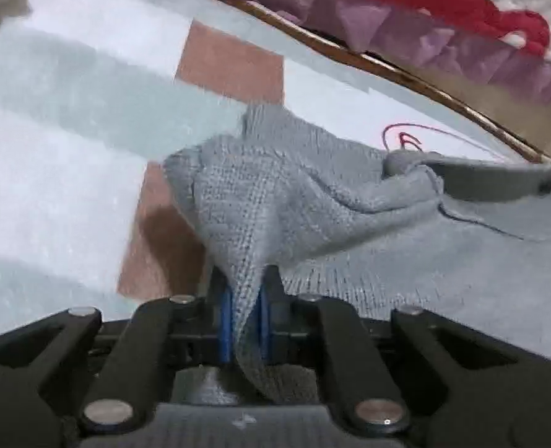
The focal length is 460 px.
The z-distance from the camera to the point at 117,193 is 8.5 in.
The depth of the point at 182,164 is 6.4 in.
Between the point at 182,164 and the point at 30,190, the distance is 3.4 in.
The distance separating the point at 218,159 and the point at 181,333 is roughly 3.1 in.
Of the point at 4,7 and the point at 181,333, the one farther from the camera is the point at 4,7.
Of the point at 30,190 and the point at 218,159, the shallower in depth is the point at 218,159.
